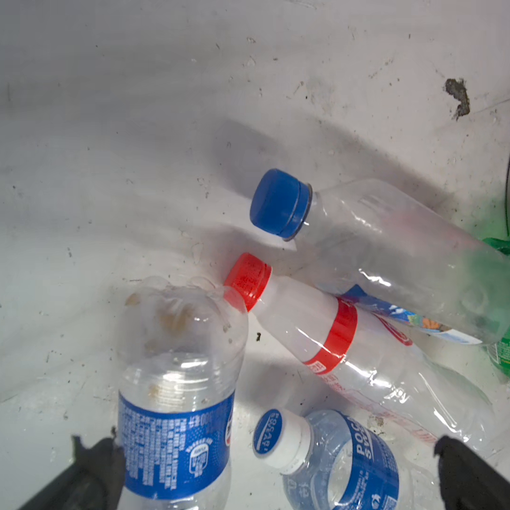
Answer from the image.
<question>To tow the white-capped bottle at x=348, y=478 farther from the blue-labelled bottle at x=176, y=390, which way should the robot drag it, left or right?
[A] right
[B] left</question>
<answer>A</answer>
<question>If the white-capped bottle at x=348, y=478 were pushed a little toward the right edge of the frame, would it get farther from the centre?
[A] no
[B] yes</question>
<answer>B</answer>
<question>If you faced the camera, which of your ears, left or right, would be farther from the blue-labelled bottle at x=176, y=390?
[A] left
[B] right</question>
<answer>A</answer>
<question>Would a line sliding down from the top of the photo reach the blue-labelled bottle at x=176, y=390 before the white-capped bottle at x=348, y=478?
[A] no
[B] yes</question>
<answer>B</answer>
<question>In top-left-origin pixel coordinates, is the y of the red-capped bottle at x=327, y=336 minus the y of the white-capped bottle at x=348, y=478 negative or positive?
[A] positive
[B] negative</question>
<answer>B</answer>
